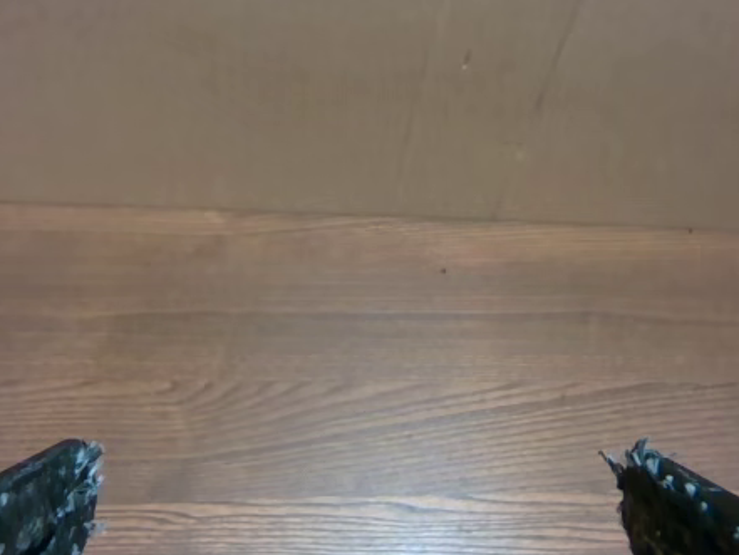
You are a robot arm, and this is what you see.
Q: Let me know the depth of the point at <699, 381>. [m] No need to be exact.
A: 0.63
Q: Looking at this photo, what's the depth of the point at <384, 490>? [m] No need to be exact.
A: 0.51
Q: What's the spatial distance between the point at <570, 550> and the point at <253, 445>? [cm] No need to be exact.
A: 31
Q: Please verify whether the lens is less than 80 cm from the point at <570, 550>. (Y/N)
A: Y
